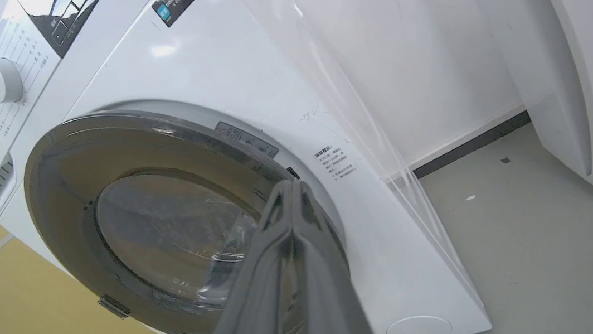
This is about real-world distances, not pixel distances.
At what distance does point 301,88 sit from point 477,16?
0.641m

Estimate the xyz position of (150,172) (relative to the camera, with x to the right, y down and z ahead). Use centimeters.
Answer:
(-18.1, 0.6, 33.3)

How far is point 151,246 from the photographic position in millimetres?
476

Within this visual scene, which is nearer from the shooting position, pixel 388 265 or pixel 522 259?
pixel 388 265

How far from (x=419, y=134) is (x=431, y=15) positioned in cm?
31.3

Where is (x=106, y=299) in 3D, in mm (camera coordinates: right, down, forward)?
(-350, 243, 480)

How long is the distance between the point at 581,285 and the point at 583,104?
30.7 centimetres

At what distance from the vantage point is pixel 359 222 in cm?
36.8

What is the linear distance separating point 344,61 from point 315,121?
510mm

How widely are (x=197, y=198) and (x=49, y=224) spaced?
23.3cm

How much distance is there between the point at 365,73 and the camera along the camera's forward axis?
29.76 inches

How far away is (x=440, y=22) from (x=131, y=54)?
696 millimetres

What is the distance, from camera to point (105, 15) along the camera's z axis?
280 mm

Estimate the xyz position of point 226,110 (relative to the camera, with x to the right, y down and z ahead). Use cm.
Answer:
(-7.9, -6.4, 30.7)

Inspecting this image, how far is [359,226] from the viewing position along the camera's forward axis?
14.64 inches

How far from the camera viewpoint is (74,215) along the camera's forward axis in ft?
1.318

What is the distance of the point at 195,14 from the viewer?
0.263 meters

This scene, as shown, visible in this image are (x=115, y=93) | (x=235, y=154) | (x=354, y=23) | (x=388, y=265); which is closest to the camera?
(x=235, y=154)

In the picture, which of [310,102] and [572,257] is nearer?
[310,102]

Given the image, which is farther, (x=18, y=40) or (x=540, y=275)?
(x=540, y=275)

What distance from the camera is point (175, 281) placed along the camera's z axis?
1.649ft

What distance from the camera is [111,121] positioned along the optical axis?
0.271 m

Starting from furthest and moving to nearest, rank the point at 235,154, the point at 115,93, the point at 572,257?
the point at 572,257
the point at 115,93
the point at 235,154
